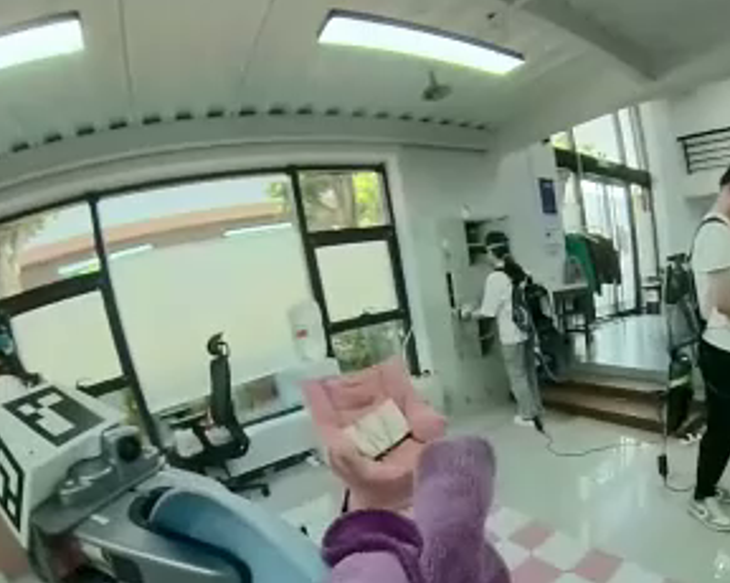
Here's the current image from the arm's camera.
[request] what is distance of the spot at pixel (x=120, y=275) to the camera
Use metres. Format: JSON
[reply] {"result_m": 3.018}
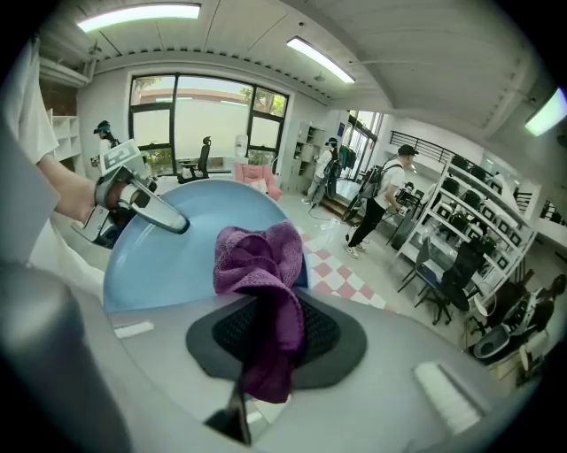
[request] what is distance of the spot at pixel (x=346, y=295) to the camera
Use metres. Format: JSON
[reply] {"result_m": 0.482}
